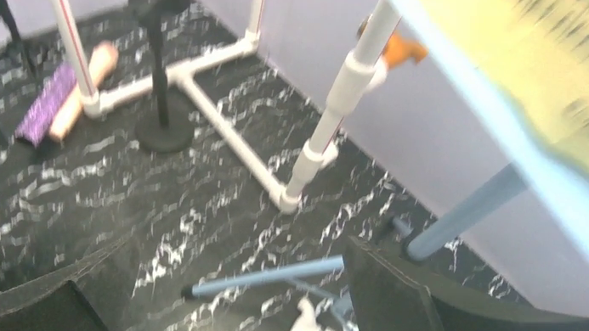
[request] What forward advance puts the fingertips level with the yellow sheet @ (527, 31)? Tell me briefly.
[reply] About 3.3 in, forward only.
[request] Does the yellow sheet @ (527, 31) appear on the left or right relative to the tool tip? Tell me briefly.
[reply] Right, judging by the image.
